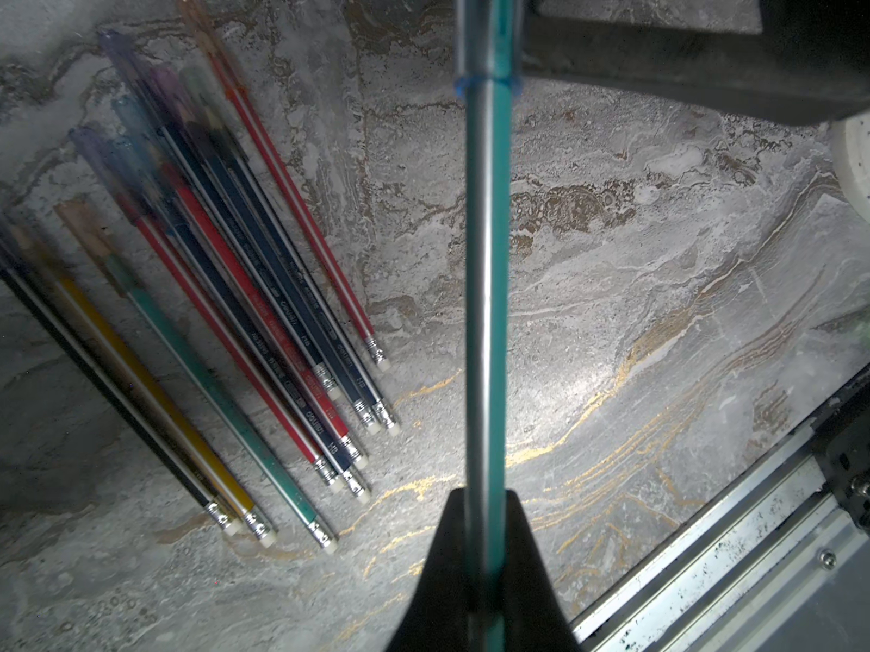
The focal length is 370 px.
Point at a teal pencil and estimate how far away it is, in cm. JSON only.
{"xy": [95, 245], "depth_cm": 17.4}
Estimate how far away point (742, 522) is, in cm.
23.4
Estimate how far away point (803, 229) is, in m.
0.246
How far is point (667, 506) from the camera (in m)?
0.226
